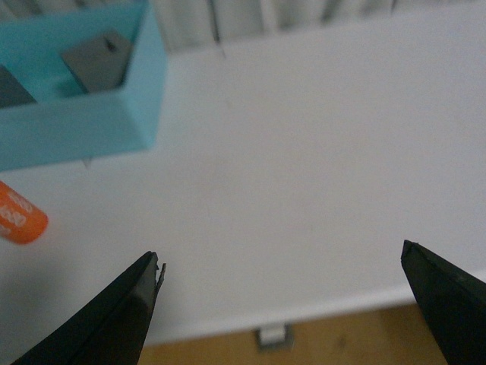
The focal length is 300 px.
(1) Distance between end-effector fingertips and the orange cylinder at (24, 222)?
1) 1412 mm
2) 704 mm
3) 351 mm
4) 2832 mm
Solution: 3) 351 mm
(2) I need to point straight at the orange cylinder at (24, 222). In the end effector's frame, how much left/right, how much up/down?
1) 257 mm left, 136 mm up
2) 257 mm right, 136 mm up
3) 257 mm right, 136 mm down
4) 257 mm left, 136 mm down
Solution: 4) 257 mm left, 136 mm down
